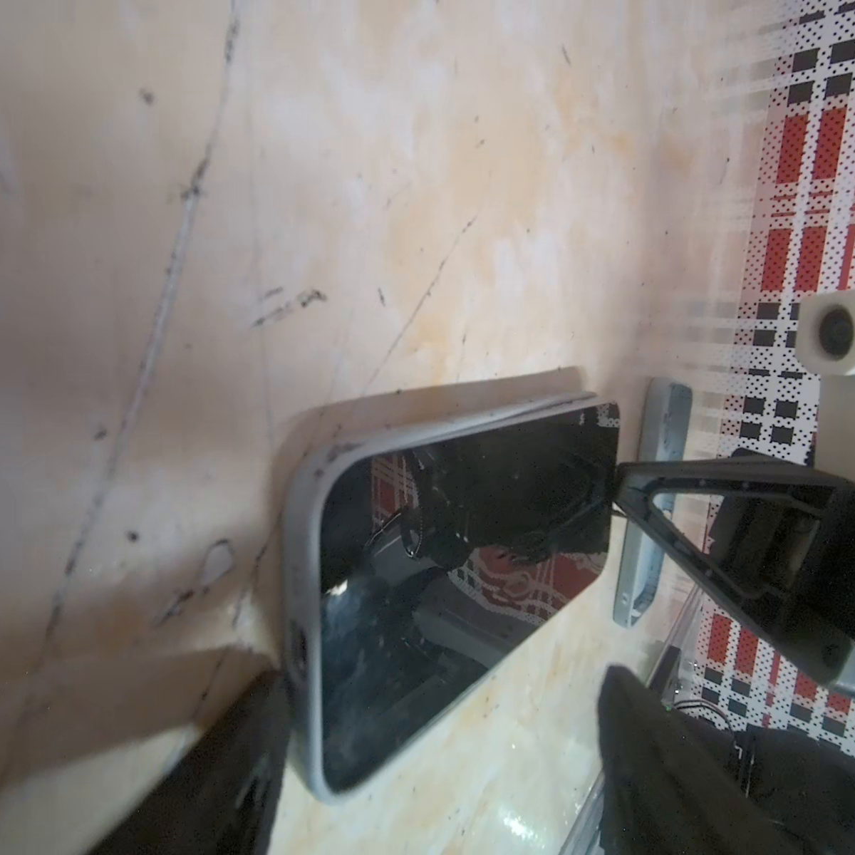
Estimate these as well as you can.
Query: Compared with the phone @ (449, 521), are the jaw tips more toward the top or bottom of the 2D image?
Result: bottom
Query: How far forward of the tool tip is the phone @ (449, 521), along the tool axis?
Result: around 0.036 m
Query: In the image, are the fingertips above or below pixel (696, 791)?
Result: above
